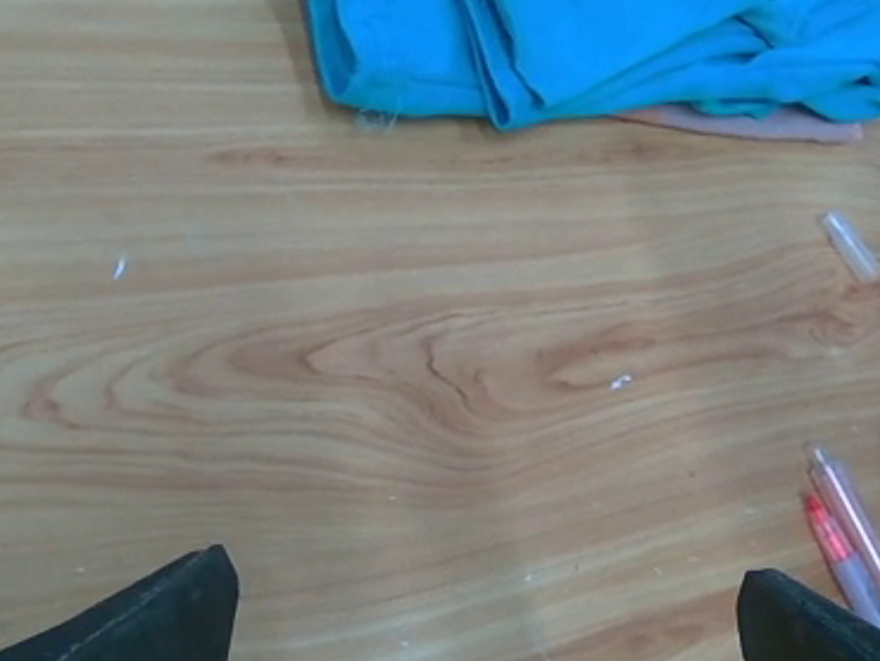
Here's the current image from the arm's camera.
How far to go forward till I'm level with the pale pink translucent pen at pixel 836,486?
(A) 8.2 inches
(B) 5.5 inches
B
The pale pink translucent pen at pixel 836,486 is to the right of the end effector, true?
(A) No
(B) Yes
B
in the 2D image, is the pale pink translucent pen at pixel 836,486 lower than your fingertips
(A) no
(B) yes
A
